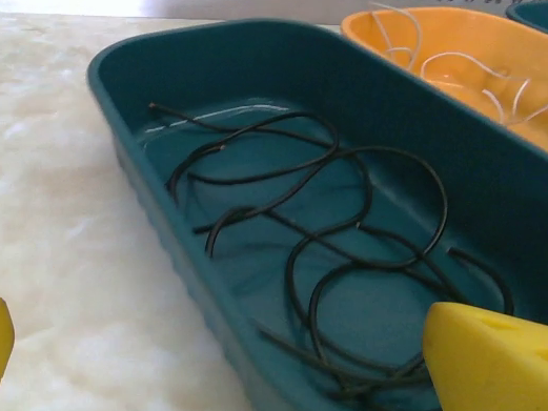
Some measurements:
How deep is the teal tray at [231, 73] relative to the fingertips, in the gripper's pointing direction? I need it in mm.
210 mm
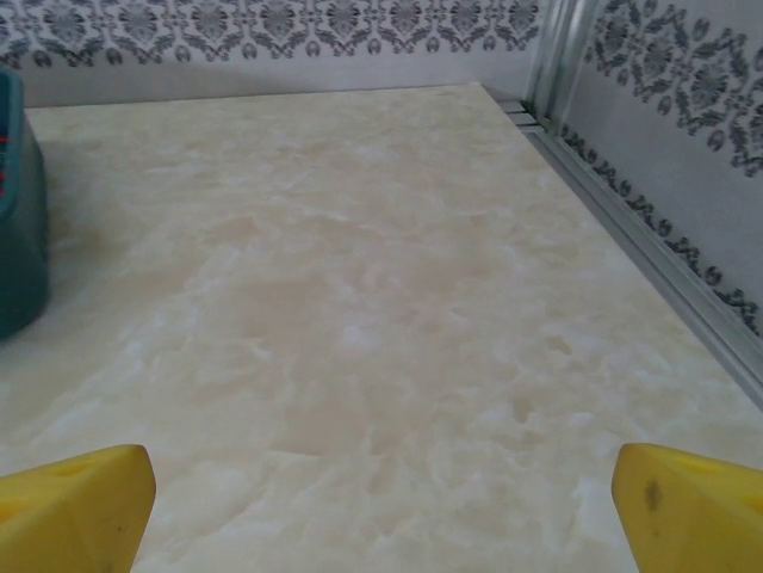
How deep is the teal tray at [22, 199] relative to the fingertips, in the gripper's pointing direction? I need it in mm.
168 mm
